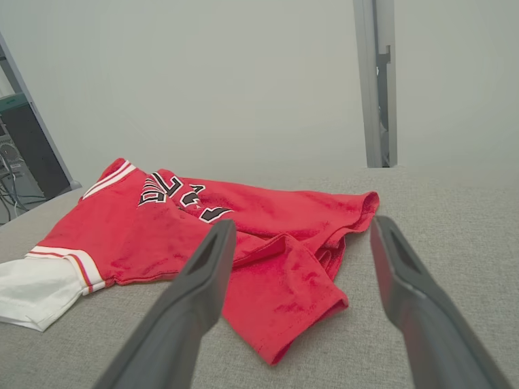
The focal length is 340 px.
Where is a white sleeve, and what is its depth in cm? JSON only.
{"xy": [18, 292], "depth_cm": 30.3}
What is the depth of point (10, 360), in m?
0.263
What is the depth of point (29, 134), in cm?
158.2
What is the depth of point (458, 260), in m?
0.271
